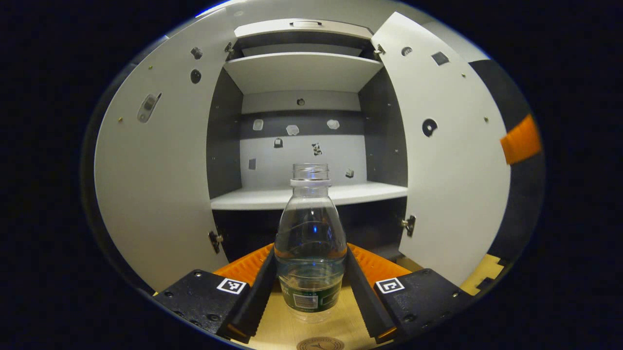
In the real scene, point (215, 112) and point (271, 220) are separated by 43.8 cm, point to point.
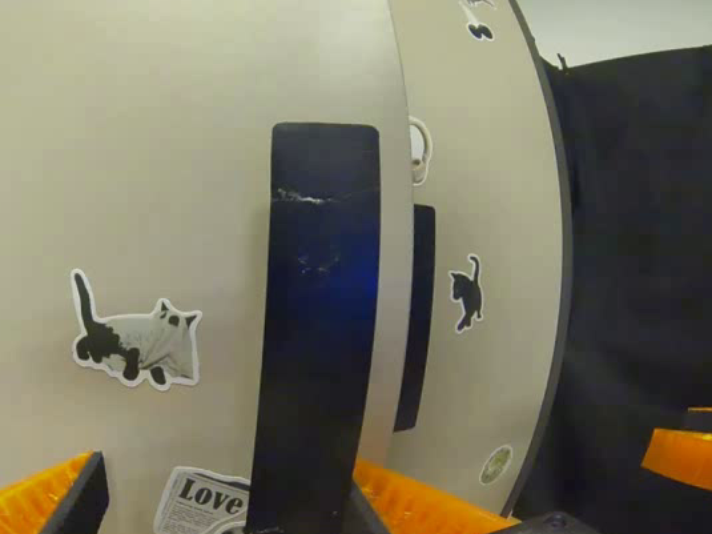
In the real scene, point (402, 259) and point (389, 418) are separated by 6.0 cm, point to point.
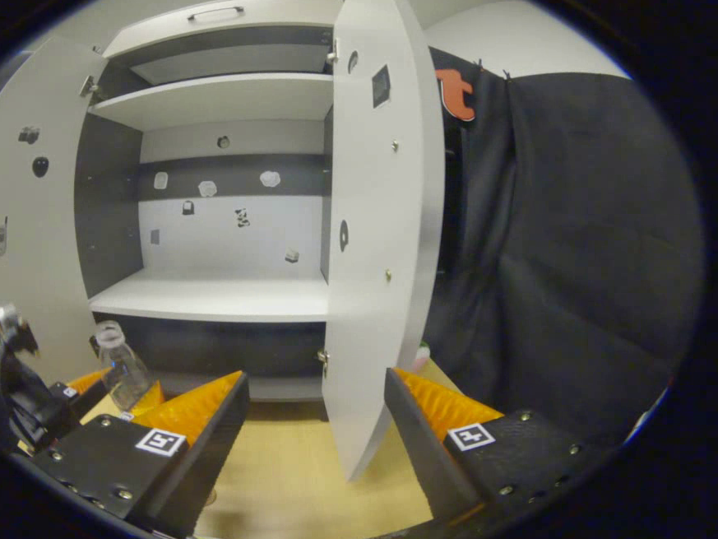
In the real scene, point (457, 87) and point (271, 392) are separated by 123.8 cm, point to point.
